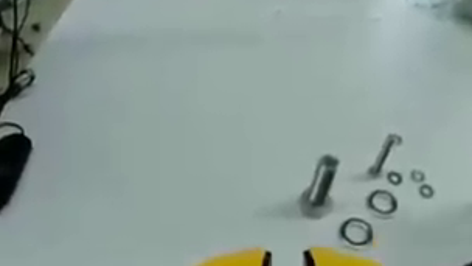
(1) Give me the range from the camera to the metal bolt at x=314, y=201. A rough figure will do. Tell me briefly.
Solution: The z-distance from the camera to the metal bolt at x=314, y=201 is 32 centimeters.
